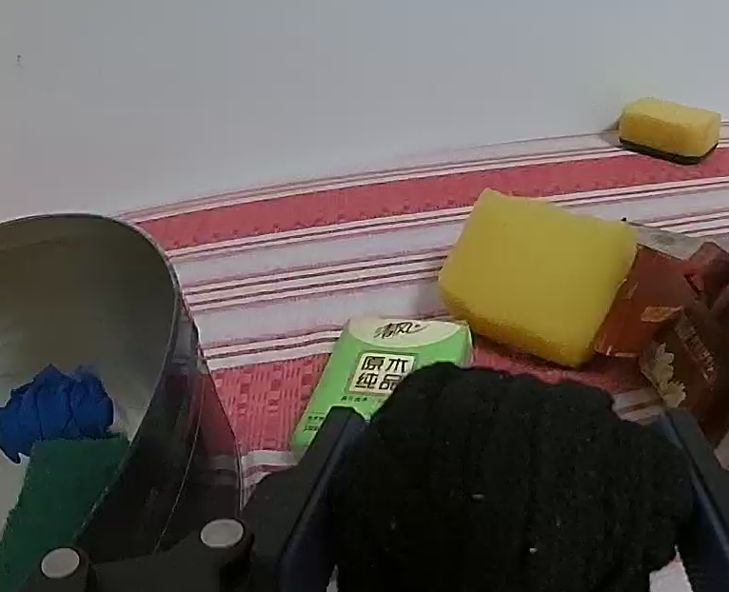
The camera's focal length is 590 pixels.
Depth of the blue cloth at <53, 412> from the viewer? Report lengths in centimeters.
About 19.9 centimeters
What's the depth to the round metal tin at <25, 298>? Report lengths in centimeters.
About 24.0 centimeters
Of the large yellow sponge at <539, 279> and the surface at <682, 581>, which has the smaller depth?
The surface at <682, 581>
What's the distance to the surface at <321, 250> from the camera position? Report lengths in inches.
About 12.3 inches
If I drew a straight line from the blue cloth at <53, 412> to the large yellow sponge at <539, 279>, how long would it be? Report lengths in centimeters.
About 19.0 centimeters
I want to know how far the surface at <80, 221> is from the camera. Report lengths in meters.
About 0.217 meters
